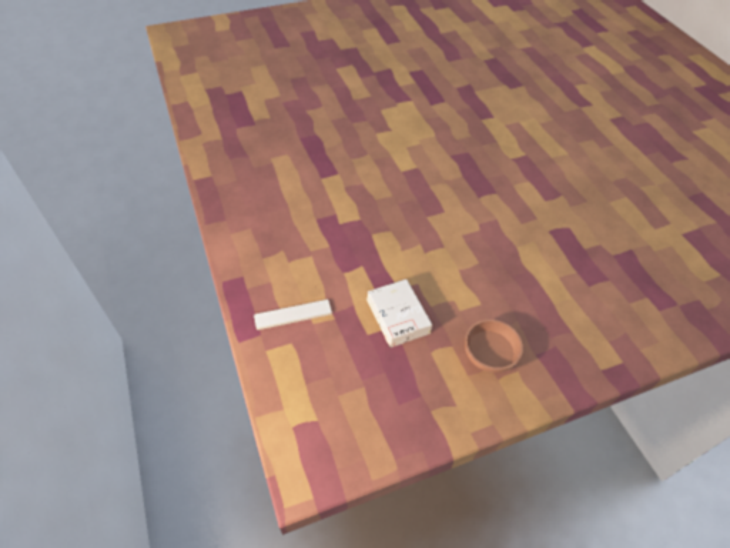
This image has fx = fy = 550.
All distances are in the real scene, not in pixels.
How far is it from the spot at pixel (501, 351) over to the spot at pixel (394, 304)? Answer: 4.9 inches
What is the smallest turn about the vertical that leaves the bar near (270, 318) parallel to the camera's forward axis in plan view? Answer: 73°
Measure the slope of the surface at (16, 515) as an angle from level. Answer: 90°
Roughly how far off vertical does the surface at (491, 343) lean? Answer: 90°
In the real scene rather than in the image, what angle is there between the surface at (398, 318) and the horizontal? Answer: 0°
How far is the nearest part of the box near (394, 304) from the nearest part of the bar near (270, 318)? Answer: 1.7 inches
